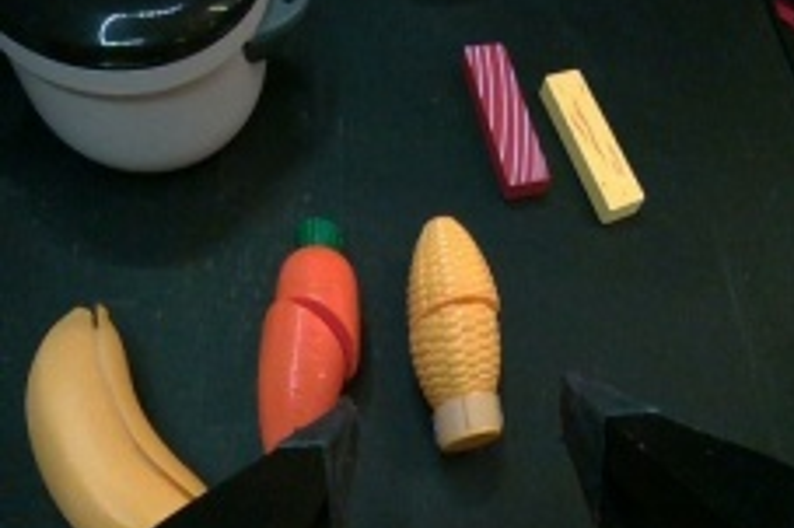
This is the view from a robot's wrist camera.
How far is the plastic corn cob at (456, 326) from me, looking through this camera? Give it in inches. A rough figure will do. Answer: 8
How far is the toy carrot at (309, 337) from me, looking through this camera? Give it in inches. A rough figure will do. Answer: 8
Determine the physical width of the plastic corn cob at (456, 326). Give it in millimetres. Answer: 35
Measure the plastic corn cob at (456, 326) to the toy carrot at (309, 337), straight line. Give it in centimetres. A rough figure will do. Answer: 6
